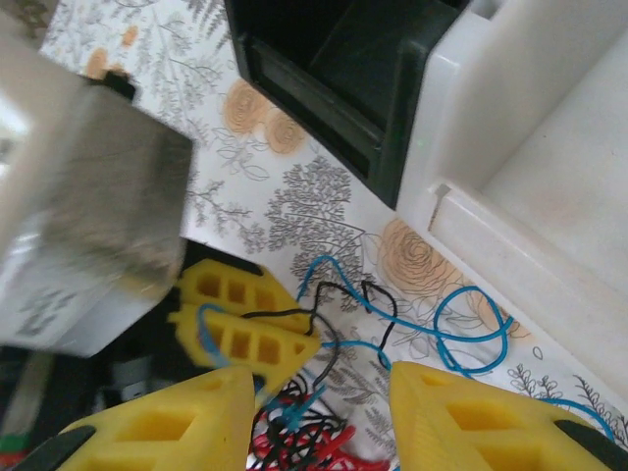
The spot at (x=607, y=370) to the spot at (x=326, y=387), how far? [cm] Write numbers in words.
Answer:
twelve centimetres
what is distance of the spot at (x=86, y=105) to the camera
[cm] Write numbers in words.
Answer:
seven centimetres
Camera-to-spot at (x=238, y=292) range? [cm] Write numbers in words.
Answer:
fifteen centimetres
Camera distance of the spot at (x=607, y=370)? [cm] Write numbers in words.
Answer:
ten centimetres
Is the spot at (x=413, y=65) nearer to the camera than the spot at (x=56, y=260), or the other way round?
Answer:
the spot at (x=56, y=260)
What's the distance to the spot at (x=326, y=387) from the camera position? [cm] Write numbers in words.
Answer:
nineteen centimetres
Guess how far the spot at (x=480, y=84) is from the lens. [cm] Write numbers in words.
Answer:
ten centimetres
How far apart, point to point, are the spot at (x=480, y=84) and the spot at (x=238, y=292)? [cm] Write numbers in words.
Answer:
eleven centimetres
